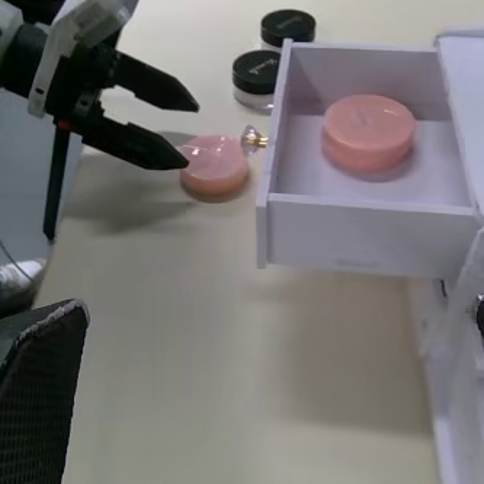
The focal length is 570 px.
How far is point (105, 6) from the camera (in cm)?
33.8
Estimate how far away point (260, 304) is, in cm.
34.6
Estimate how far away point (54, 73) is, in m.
0.36
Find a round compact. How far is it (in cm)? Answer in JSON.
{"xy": [369, 130], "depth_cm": 31.7}
